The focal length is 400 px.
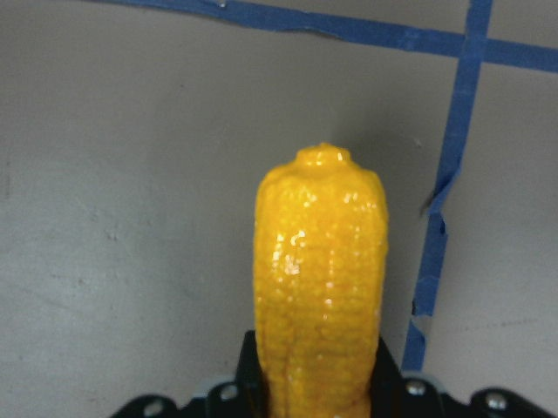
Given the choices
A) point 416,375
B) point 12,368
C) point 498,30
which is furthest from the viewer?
point 12,368

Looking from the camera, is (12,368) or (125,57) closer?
(125,57)

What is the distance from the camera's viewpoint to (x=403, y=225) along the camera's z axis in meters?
0.179

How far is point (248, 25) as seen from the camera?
16.7 centimetres

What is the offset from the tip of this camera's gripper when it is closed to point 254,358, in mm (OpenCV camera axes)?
(-21, -9, -26)

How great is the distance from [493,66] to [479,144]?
0.108 ft

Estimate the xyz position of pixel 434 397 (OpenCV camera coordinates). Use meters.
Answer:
(0.041, 0.052, 0.108)

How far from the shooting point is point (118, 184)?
0.177 m

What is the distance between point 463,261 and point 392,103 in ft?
0.254

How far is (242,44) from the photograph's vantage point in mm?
168

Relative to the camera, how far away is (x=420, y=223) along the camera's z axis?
0.179m

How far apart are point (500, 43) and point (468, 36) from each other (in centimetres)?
1.4

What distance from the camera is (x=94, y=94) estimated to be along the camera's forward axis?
0.562 ft

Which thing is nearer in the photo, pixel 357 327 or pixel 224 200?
pixel 357 327

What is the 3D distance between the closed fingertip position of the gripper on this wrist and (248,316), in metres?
0.038

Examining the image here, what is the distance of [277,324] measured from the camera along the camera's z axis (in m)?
0.125

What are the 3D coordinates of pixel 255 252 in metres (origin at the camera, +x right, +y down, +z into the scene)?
(-0.009, 0.015, 0.130)

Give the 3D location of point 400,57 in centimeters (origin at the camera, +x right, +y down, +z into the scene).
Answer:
(4.9, -6.3, 16.9)

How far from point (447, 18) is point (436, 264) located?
0.105 m

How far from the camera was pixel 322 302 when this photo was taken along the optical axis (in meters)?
0.121

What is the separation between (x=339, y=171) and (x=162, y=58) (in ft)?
0.316

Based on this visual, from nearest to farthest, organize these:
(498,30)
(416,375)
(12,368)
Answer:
(416,375)
(498,30)
(12,368)

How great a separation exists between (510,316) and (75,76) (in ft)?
0.722

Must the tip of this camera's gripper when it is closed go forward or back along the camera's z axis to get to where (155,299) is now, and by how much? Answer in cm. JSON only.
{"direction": "forward", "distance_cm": 2.4}

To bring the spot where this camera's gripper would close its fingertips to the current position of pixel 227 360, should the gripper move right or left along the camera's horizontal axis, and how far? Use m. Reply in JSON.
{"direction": "left", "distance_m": 0.037}

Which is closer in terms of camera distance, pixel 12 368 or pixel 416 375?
pixel 416 375

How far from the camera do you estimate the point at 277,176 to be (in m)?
0.127
